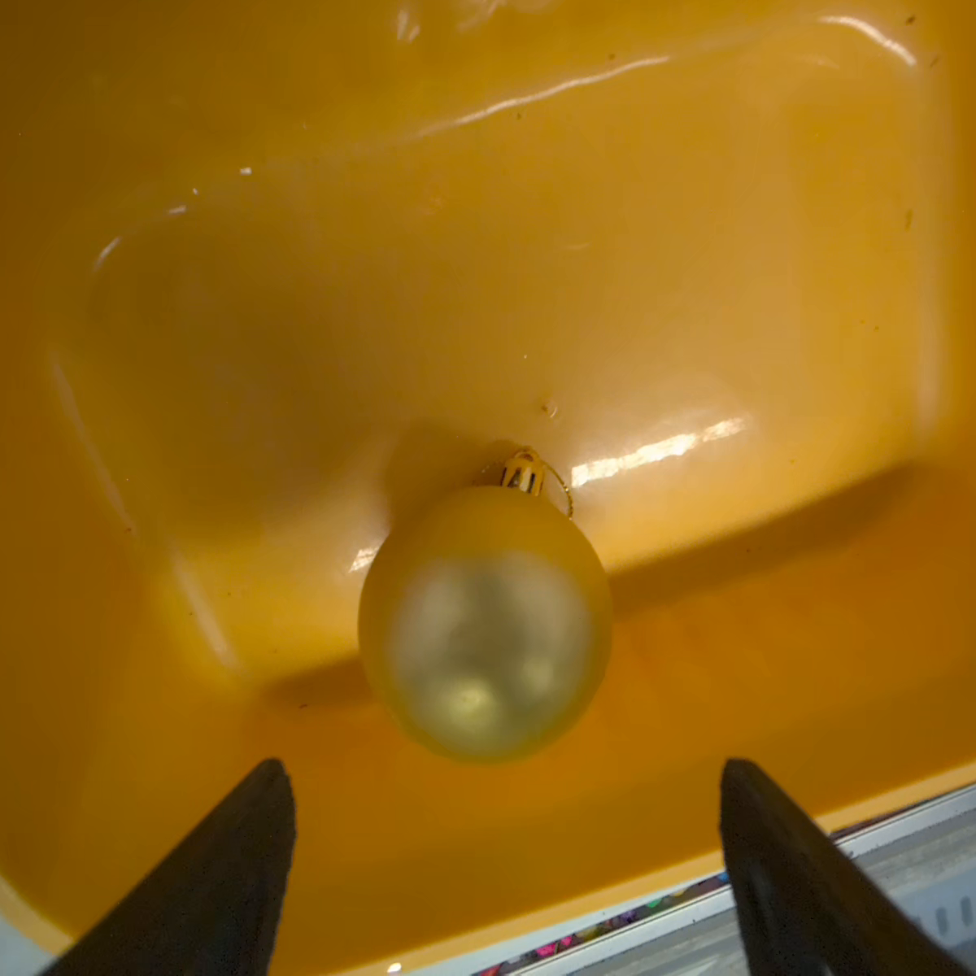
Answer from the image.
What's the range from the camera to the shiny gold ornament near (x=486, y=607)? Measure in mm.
Around 118mm.
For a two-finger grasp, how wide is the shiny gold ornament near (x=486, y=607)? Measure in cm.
The shiny gold ornament near (x=486, y=607): about 5.9cm.
